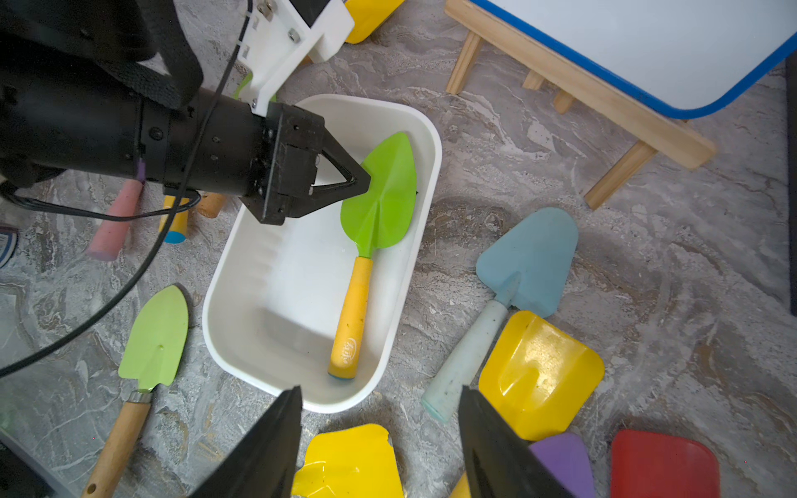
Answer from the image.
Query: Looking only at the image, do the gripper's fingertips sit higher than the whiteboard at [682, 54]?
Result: No.
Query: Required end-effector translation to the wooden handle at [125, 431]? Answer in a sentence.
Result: It needs 24.8 cm to the left, 18.1 cm down and 10.0 cm forward.
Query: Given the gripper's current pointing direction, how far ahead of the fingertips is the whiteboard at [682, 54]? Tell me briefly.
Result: The whiteboard: 14.3 cm.
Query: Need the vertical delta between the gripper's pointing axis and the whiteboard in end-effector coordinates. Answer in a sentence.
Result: You need 11.0 cm up.
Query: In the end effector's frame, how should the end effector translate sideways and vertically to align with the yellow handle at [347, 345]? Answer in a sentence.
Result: To center the yellow handle at [347, 345] on the tool axis, the gripper moves 3.2 cm to the left and 9.0 cm down.
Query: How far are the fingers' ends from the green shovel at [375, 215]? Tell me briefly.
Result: Looks like 17.6 cm.
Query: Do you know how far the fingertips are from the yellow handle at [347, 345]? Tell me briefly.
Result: 15.0 cm in a straight line.
